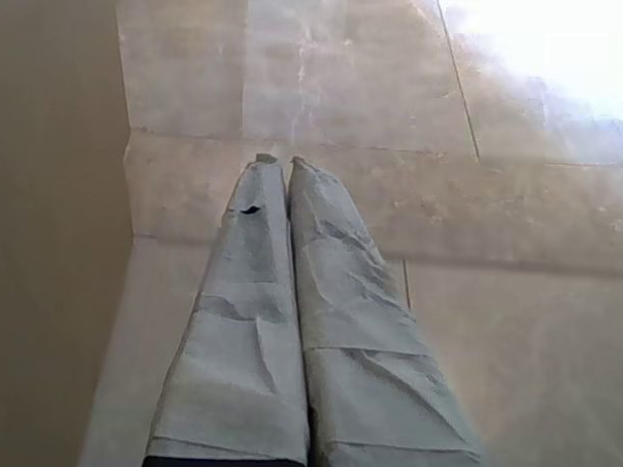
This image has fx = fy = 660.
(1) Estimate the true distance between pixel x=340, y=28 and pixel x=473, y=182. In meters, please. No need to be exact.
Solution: about 0.52 meters
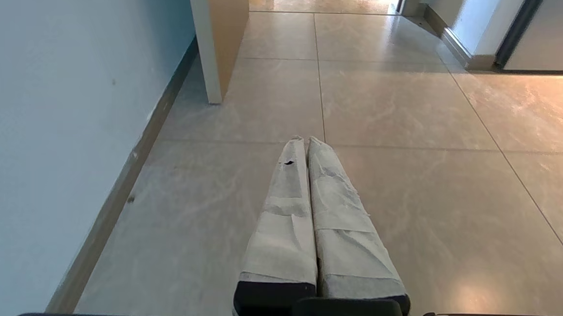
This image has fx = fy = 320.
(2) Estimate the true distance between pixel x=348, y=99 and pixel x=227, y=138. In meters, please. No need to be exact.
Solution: about 0.54 meters
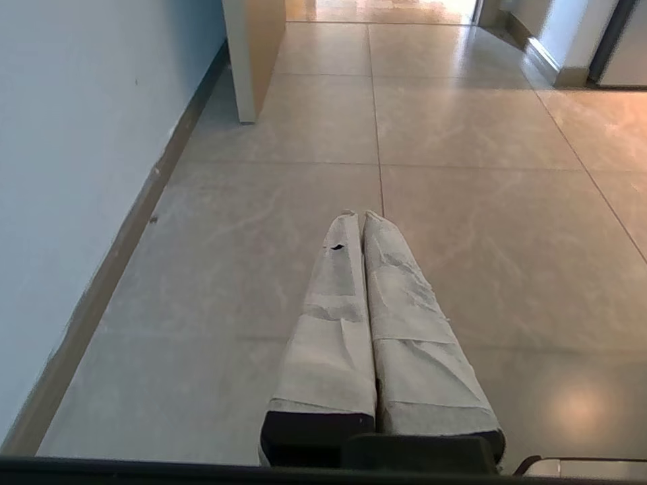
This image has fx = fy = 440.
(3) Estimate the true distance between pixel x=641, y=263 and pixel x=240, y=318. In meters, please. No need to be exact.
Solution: about 0.93 meters
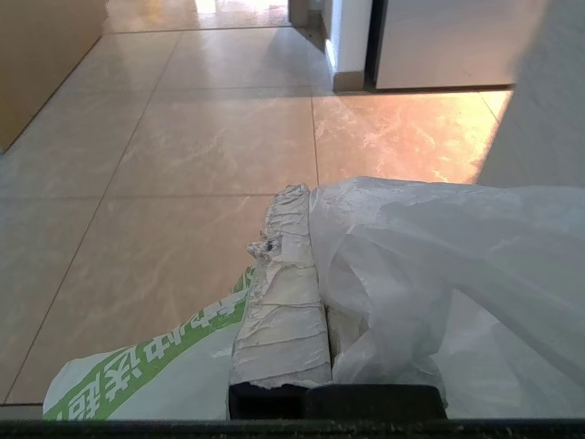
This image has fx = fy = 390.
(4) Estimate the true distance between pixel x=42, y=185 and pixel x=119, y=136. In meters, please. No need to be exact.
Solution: about 0.29 meters
